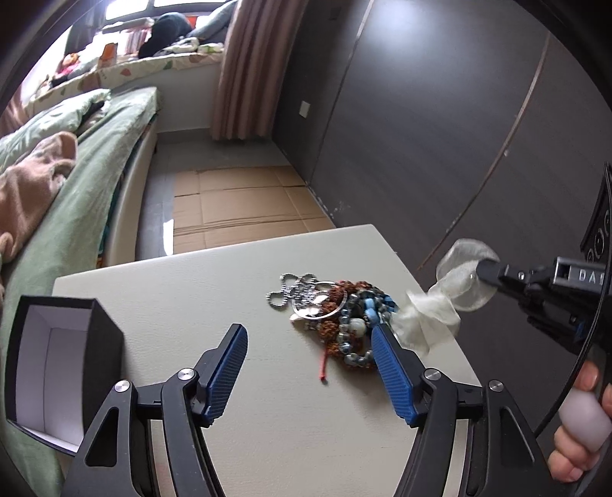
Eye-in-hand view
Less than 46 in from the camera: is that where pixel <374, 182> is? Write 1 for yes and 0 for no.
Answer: 1
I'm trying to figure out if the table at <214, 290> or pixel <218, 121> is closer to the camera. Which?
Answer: The table at <214, 290>, by the look of it.
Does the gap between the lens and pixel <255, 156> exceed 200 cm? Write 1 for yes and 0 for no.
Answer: 0
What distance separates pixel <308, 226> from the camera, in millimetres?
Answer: 987 mm, roughly.
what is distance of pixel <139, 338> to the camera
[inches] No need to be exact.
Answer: Around 6 in.
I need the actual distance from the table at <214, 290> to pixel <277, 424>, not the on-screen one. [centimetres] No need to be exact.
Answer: It's about 13 cm.
